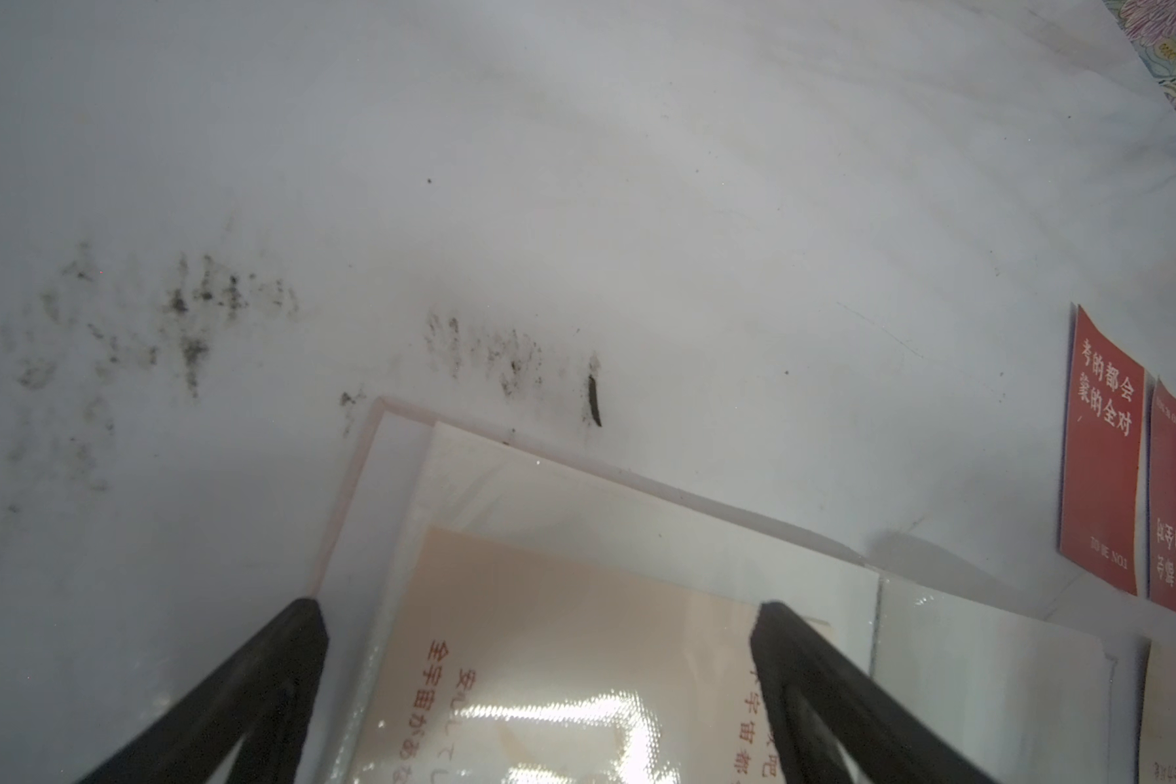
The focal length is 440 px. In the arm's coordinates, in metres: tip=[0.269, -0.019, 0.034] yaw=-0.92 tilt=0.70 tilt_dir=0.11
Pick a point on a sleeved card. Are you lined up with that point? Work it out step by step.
Sleeved card: at (574, 645)
Spot straight below the gripper: (515, 594)
Gap right in the image ≈ 0.017 m
Gap up in the image ≈ -0.014 m
Image right, in the arm's axes = (cos(yaw), sin(yaw)) = (cos(-0.92), sin(-0.92)) = (0.606, -0.796)
Image up, in the arm's axes = (-sin(yaw), cos(yaw)) = (0.796, 0.606)
Move = gap right · image right + gap up · image up = 0.017 · (0.606, -0.796) + (-0.014) · (0.796, 0.606) = (-0.001, -0.022) m
Target = tip + move = (0.269, -0.019) + (-0.001, -0.022) = (0.268, -0.041) m
Length of the move = √((-0.001)² + (-0.022)²) = 0.022 m
Lined up (within 0.02 m)? 0.022 ≥ 0.02, so no
